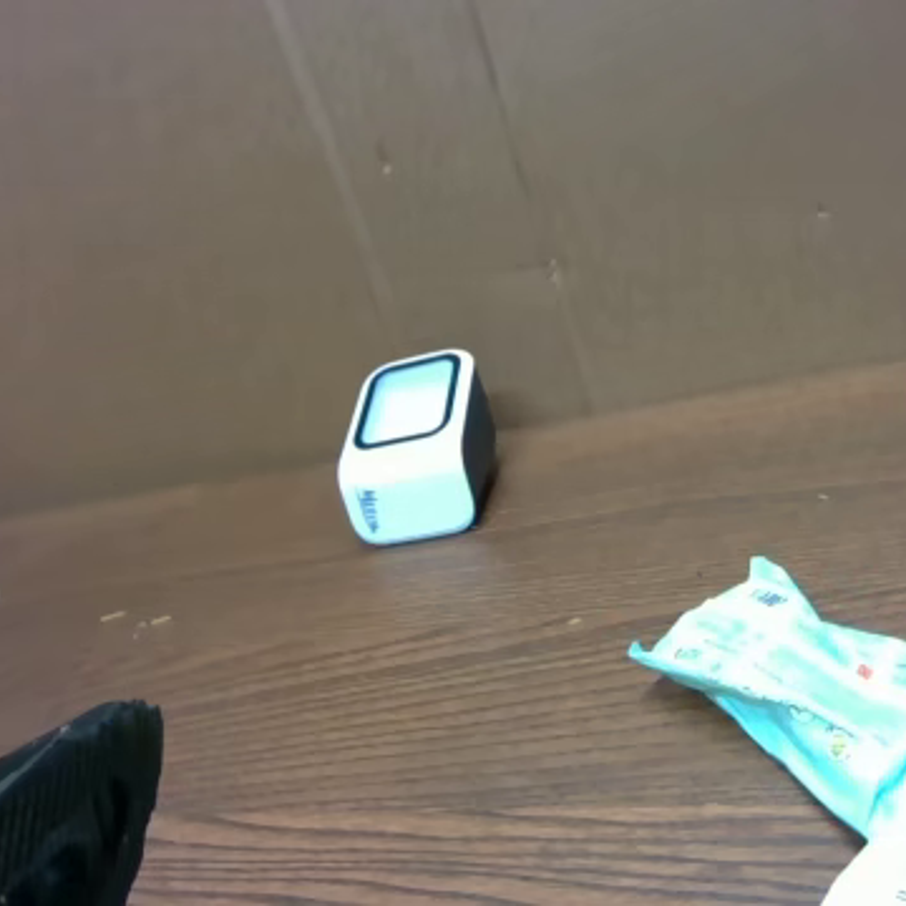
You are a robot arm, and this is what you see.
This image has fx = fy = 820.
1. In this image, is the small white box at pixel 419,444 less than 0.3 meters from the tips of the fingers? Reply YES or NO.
NO
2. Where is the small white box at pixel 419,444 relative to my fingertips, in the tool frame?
left 0.087 meters, down 0.146 meters, forward 0.411 meters
